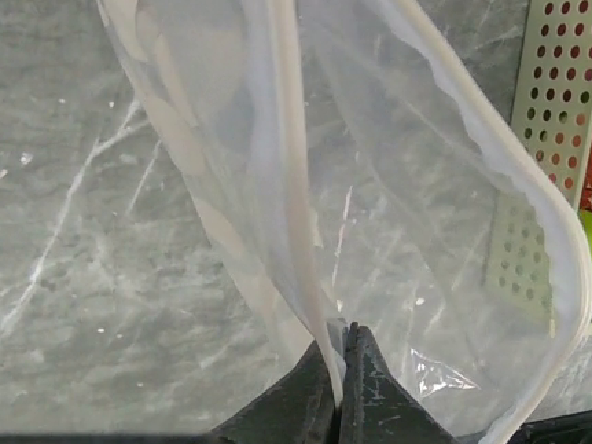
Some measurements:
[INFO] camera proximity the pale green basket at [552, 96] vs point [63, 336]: point [63, 336]
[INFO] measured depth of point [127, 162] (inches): 13
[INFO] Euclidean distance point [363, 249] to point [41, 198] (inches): 8
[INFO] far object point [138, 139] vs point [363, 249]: point [363, 249]
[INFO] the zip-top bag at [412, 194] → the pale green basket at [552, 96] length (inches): 5
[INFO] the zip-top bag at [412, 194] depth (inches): 17
